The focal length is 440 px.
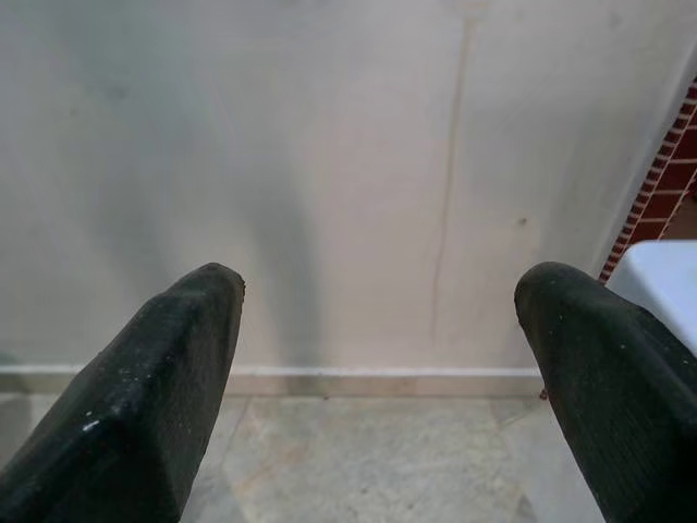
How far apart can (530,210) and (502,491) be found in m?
0.540

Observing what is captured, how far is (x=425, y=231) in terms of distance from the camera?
745mm

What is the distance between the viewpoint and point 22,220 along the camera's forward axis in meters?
0.770

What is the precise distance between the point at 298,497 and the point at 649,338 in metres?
0.907

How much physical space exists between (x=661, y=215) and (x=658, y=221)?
13 mm

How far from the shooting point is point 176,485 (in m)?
0.068

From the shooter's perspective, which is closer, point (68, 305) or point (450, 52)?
point (450, 52)

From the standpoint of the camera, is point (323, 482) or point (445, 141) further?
point (323, 482)

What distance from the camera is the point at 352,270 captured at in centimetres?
79.5

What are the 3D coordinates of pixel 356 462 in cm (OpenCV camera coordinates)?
(1.8, 41.7, 88.9)

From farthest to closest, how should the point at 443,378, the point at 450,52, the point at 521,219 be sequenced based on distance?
1. the point at 443,378
2. the point at 521,219
3. the point at 450,52

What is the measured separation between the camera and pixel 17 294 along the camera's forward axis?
0.844m

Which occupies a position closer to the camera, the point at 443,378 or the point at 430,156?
the point at 430,156

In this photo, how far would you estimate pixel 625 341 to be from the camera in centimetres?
6.6

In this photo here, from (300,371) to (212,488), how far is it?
0.277m

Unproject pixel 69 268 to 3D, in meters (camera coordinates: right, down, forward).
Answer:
(-0.512, 0.025, 0.812)

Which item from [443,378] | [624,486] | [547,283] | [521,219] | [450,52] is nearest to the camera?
[624,486]

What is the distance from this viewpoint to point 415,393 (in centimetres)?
99.0

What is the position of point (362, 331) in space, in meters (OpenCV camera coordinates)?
(0.029, 0.152, 0.883)

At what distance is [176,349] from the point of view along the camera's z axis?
0.065m

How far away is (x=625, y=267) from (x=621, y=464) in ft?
0.753

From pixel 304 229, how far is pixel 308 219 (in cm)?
2.1

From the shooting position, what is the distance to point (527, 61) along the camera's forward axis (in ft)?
1.890
